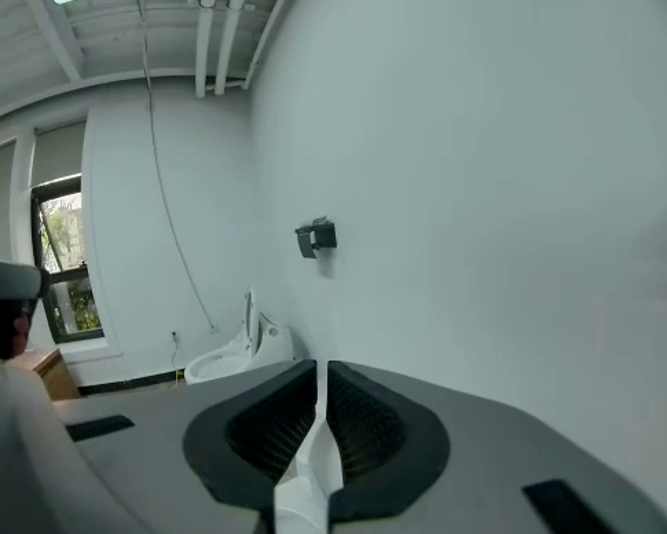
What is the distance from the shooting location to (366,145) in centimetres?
58.1

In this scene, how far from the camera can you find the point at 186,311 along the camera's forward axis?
1453 mm

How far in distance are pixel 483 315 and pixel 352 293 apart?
0.471 metres

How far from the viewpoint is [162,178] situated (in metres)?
1.288

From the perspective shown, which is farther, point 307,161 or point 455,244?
point 307,161

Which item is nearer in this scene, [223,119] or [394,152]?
[394,152]

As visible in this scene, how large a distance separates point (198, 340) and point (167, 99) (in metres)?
2.137

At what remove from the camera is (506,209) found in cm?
32.4

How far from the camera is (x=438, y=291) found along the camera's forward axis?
0.489m

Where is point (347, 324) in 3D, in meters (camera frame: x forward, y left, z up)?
(0.863, -0.059, -0.240)

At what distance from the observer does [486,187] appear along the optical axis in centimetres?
34.6

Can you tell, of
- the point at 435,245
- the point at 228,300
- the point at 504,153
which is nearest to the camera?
the point at 504,153

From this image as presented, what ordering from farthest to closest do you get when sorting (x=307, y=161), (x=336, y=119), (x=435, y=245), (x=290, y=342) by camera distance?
(x=290, y=342)
(x=307, y=161)
(x=336, y=119)
(x=435, y=245)

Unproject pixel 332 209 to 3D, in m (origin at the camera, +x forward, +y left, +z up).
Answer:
(0.803, 0.004, 0.225)

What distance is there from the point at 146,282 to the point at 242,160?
1298mm

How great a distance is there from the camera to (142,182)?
120.6cm

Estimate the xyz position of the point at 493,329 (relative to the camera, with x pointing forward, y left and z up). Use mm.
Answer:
(382, -342, -134)

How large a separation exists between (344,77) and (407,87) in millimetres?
295

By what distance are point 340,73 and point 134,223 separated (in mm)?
1731

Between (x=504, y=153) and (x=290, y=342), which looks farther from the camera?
(x=290, y=342)

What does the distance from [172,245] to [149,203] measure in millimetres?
399

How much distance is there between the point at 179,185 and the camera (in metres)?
1.363

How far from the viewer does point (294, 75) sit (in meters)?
0.818
